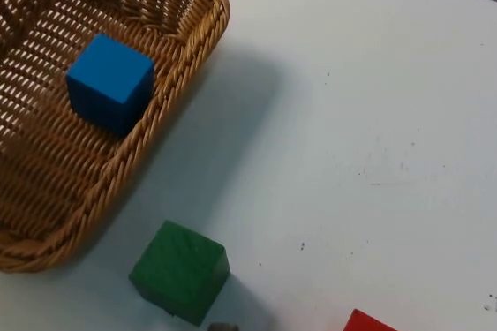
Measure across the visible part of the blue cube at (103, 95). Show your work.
Physical size: about 7.0 cm
Edges: (90, 122), (127, 48)
Size in the image = sqrt((127 - 90)^2 + (122 - 48)^2) = 83 px
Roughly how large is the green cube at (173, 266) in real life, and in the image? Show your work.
Physical size: about 6.3 cm
Edges: (145, 250), (218, 292)
Size in the image = sqrt((218 - 145)^2 + (292 - 250)^2) = 84 px
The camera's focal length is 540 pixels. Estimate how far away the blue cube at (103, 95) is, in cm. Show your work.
Distance = focal length * physical size / size in the image = 540 * 7.0 / 83 = 45.5 cm
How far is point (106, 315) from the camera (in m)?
0.402
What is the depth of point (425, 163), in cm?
44.8
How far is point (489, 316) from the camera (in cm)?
38.7
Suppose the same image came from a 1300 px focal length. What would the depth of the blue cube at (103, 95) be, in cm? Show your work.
Distance = focal length * physical size / size in the image = 1300 * 7.0 / 83 = 109.6 cm
